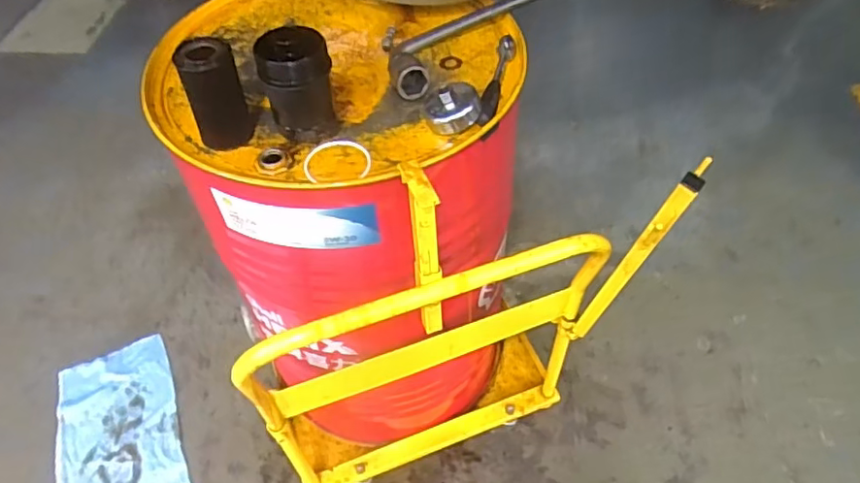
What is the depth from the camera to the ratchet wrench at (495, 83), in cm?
85.1
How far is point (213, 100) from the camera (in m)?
0.742
